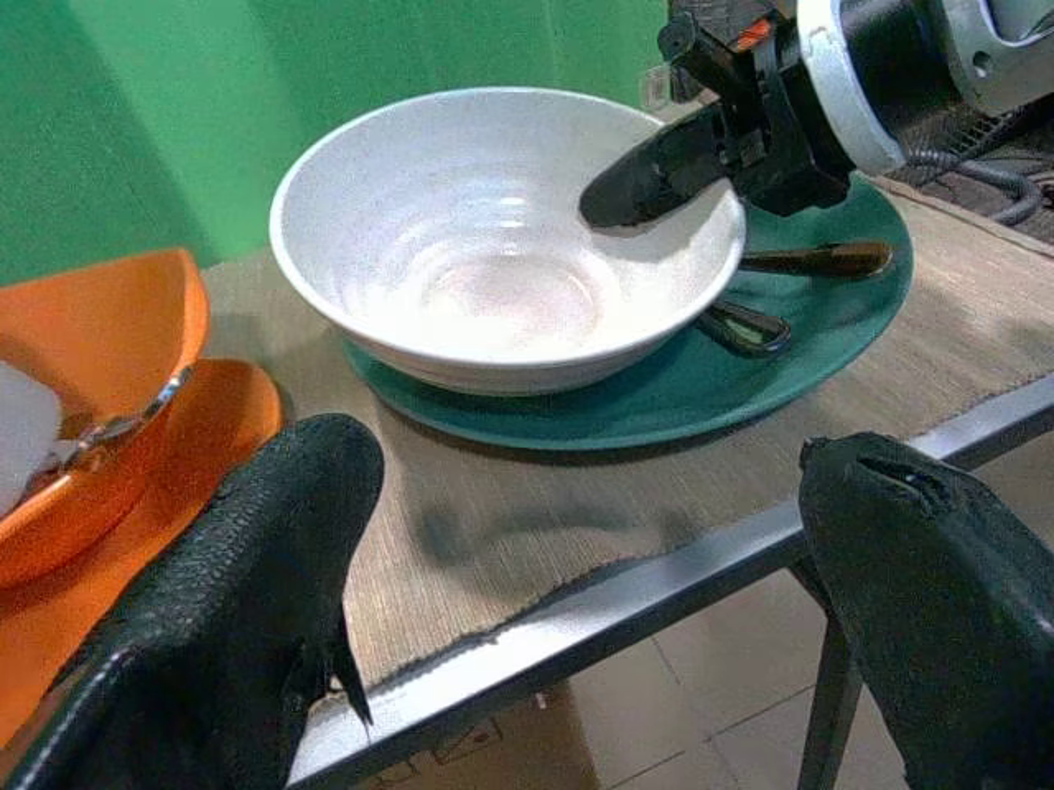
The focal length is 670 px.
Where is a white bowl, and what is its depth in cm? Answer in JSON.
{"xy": [430, 229], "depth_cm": 29.1}
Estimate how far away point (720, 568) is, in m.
0.200
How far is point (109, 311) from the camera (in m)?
0.292
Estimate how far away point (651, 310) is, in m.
0.250
